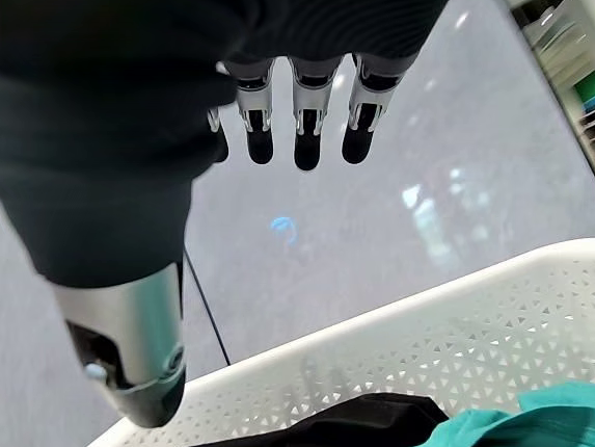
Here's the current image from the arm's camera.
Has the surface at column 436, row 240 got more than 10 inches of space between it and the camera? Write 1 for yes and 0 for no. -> 1
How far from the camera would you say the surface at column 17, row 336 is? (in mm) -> About 587 millimeters.
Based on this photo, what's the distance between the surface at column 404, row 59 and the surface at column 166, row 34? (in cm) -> About 6.1 centimeters.
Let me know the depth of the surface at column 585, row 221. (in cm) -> About 53.8 centimeters.
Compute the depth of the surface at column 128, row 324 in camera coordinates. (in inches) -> About 2.5 inches.
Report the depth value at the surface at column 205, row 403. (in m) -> About 0.244 meters.
